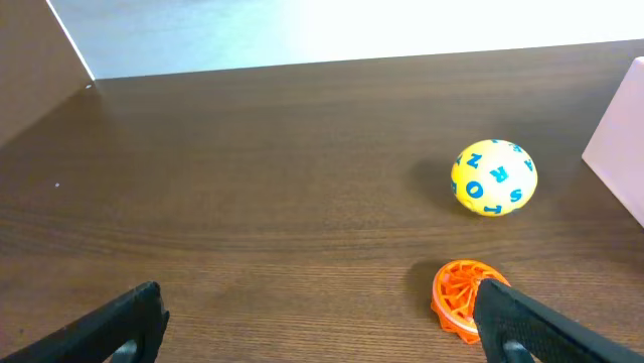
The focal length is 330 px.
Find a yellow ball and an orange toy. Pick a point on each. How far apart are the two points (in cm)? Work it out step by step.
Yellow ball: at (493, 170), depth ≈ 25.3 cm
Orange toy: at (461, 273), depth ≈ 22.7 cm
Offset in the image plane ≈ 8.1 cm
Depth offset = 25.3 - 22.7 = 2.6 cm
Straight-line distance = √(offset in the image plane² + depth offset²) = √(8.1² + 2.6²) = 8.5 cm
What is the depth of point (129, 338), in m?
0.079
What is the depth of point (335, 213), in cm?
31.4
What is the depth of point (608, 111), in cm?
30.0
